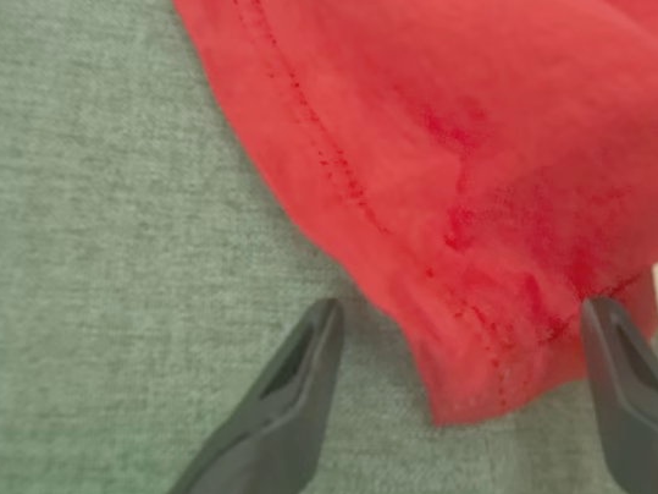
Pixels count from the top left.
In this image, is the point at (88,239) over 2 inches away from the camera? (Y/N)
Y
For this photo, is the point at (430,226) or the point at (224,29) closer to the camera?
The point at (430,226)
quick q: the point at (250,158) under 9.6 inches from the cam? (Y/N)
Y
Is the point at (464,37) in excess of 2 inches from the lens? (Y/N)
Y
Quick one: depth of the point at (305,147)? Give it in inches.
4.8 inches
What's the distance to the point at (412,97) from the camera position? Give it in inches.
4.8 inches
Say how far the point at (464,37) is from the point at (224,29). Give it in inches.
2.0 inches
